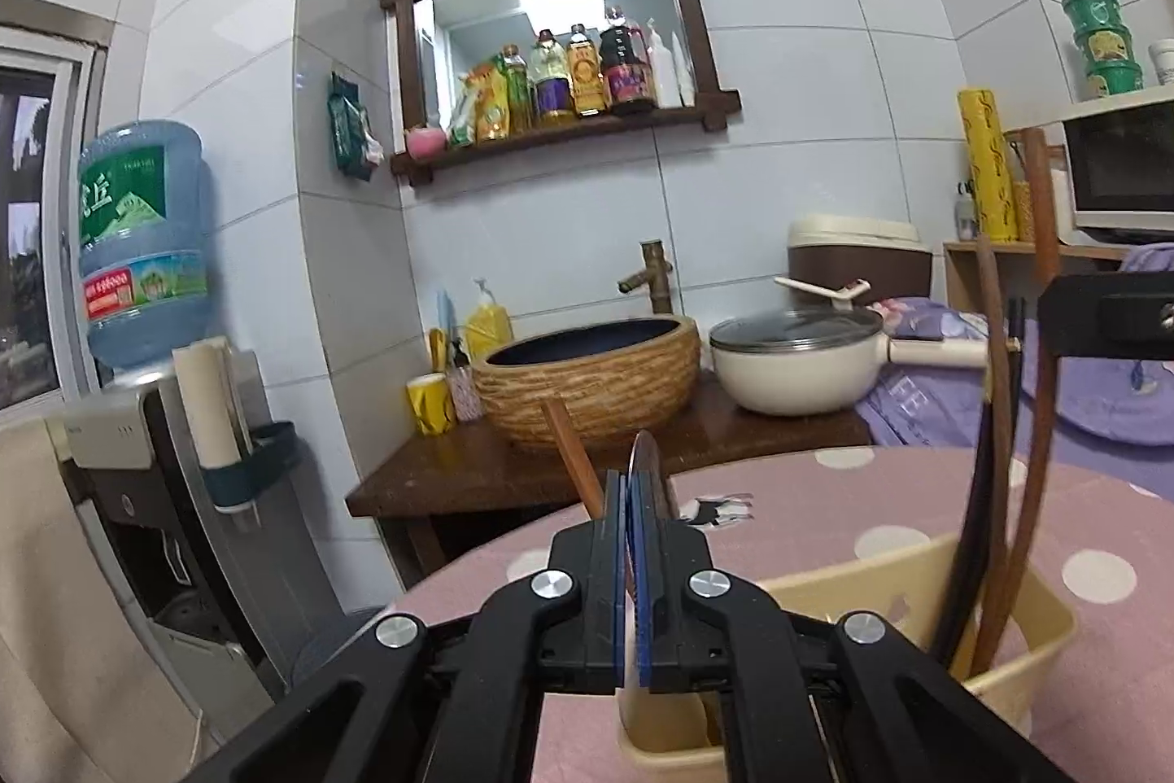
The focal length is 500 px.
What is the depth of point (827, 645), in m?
0.07
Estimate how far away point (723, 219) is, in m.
1.05
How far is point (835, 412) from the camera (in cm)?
69.9
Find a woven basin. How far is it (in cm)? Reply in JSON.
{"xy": [623, 377], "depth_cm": 68.0}
